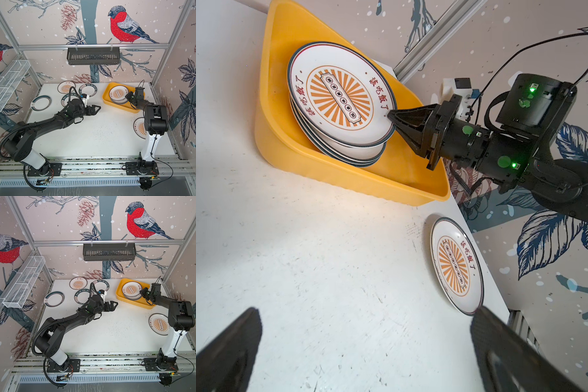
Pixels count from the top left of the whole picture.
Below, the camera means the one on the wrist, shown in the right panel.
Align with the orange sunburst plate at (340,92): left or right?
Left.
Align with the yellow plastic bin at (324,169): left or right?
Left.
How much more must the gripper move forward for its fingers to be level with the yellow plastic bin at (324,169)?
About 18.9 cm.
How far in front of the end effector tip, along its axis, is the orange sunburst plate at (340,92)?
About 32.9 cm.
